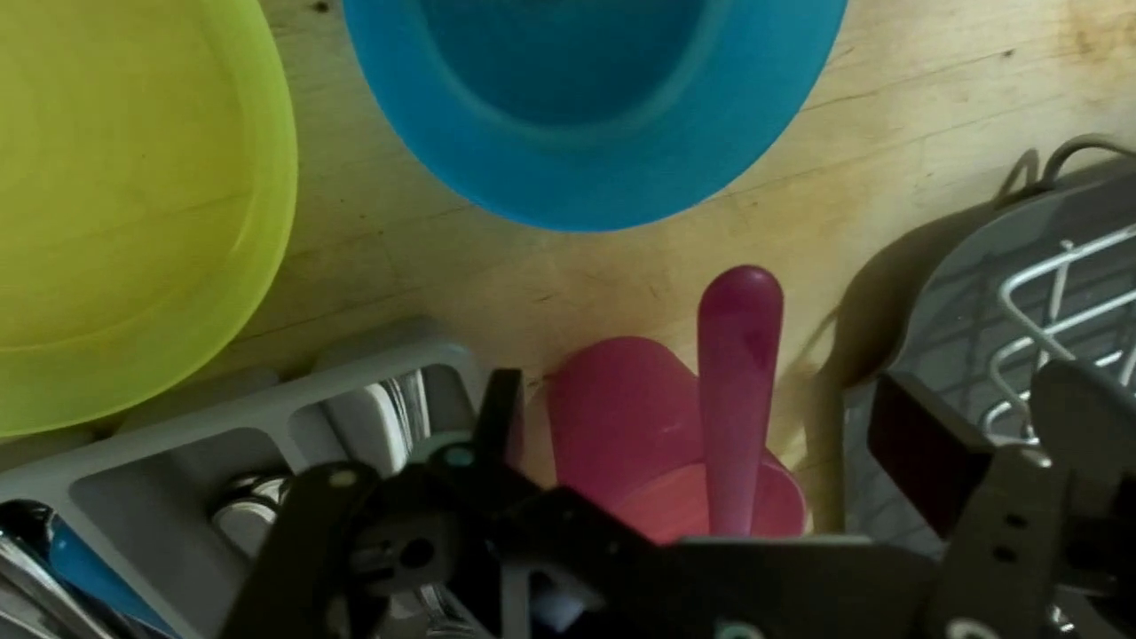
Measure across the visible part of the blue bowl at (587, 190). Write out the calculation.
Physical size ≈ 10.4 cm
Edges: (384, 116), (794, 116)
Size in the image = 794 - 384 = 410 px
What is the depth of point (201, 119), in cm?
18.0
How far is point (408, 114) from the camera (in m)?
0.155
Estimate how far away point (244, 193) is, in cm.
19.1
